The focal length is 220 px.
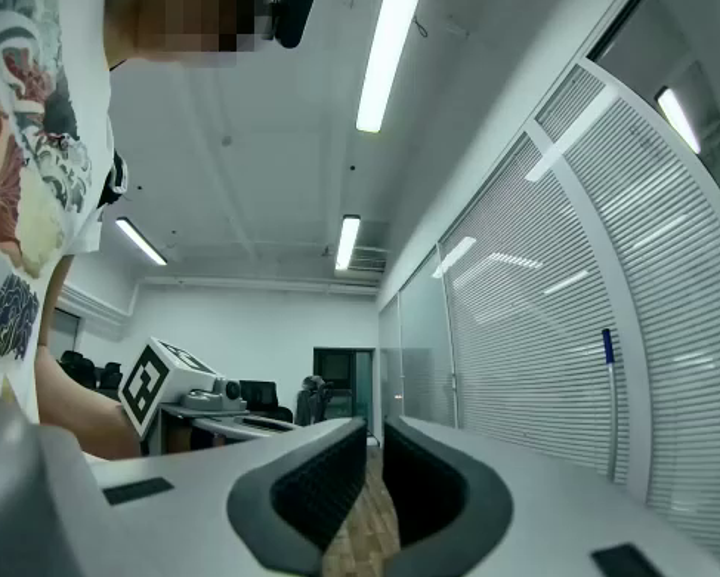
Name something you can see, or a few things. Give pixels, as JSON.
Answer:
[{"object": "pale handle", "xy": [611, 373]}]

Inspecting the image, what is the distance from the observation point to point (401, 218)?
3.332m

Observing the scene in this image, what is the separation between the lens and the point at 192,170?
2504 mm

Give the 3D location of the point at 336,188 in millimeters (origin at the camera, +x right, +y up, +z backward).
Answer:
(-352, 1455, -3122)

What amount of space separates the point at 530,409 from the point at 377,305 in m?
3.831

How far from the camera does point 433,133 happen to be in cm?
221.2

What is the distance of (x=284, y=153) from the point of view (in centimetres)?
258.0

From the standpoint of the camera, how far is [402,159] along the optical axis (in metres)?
2.782

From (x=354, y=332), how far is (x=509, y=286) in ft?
11.969

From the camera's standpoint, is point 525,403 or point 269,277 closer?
point 525,403

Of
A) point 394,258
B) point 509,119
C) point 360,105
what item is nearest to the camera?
point 509,119

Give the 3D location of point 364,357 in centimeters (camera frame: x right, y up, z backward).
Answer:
(8.6, -144.7, -453.5)

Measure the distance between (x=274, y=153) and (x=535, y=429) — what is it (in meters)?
3.590

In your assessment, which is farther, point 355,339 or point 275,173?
point 355,339

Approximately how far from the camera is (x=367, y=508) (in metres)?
1.499

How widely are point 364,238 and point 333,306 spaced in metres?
1.534

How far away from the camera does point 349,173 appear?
2.999m

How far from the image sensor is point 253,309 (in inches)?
168.42
